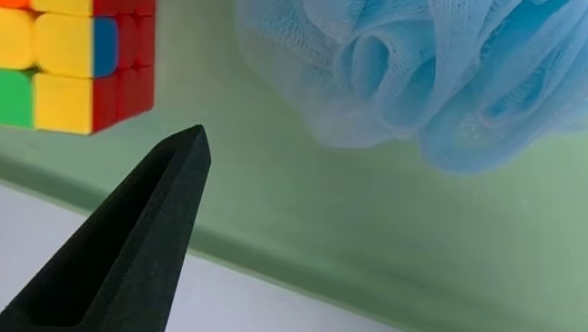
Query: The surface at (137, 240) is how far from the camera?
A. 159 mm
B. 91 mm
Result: B. 91 mm
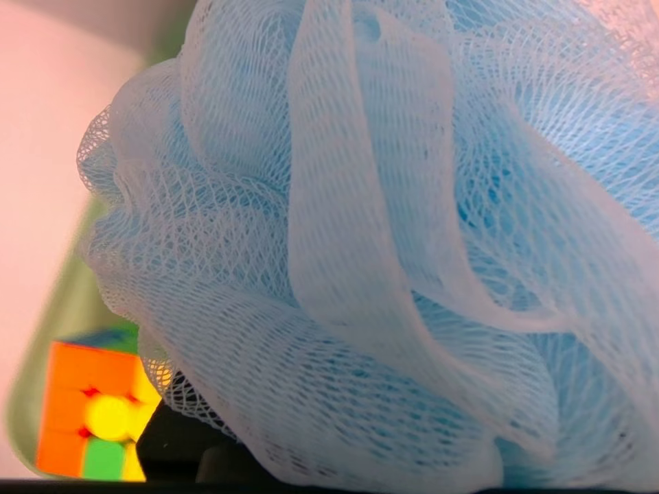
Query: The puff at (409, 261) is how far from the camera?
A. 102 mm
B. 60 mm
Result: B. 60 mm
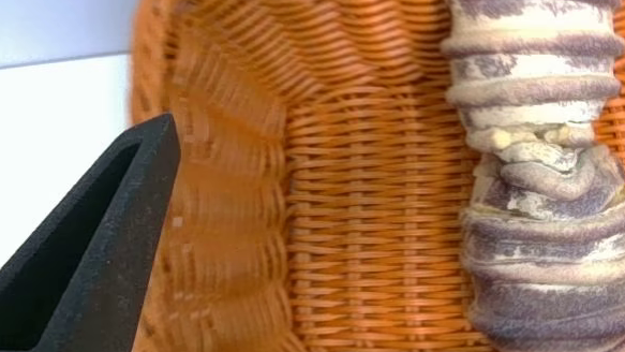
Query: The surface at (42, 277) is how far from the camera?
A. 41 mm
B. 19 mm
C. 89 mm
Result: C. 89 mm
